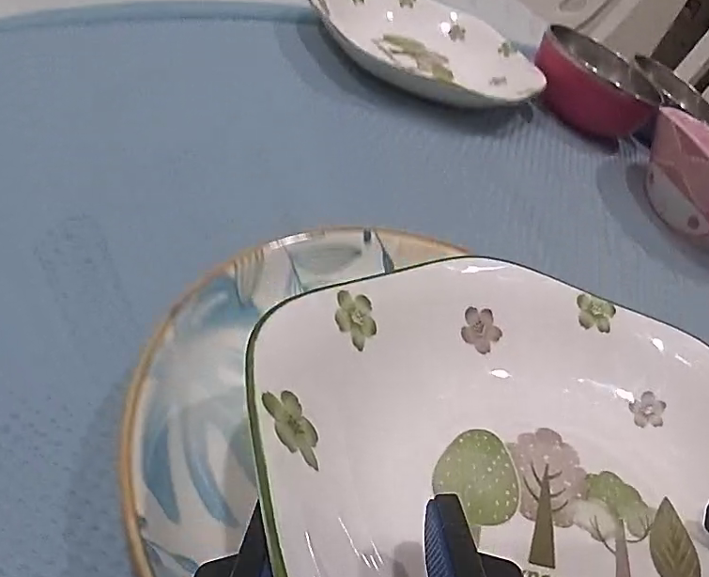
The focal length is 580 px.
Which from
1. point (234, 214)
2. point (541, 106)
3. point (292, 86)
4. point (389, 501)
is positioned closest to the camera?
point (389, 501)

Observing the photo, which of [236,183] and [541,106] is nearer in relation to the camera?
[236,183]

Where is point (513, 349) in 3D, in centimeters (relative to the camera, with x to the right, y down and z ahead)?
(5.4, 2.0, 18.9)

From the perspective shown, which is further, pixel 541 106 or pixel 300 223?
pixel 541 106

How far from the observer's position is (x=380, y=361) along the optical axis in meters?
0.165

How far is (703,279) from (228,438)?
37.7 cm

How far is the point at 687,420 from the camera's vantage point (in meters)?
0.179

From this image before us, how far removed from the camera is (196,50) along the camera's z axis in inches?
13.54

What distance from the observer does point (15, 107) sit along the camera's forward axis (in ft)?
0.852

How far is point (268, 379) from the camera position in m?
0.133

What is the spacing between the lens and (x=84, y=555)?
142 millimetres

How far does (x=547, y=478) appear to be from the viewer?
0.518 feet

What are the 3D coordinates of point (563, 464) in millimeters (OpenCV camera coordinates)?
(65, 53, 163)

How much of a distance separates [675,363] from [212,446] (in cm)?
16.6

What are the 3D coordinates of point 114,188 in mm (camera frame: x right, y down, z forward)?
(-108, -48, 243)

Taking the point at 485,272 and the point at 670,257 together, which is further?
the point at 670,257

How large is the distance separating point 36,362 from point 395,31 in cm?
39.8

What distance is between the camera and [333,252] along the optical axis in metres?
0.221

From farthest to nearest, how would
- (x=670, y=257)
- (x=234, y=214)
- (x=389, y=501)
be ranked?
(x=670, y=257) > (x=234, y=214) > (x=389, y=501)

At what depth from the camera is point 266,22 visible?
1.316 ft

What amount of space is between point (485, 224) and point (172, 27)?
0.250 metres

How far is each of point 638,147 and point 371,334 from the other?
0.455m

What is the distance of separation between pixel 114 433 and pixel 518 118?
14.91 inches
